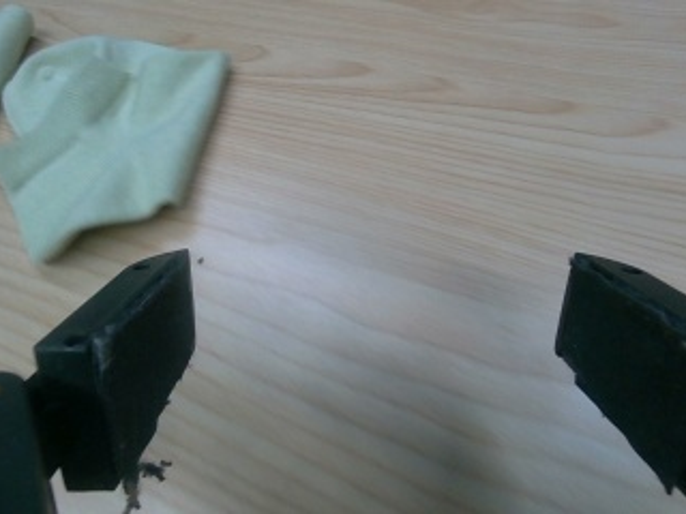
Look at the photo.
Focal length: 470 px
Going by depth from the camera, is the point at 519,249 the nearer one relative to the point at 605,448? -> no
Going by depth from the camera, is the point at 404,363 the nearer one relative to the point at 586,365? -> no
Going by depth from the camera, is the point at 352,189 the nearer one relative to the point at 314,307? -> no
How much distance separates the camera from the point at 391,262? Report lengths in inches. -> about 6.1 in
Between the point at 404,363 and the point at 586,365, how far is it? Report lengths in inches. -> about 2.3 in
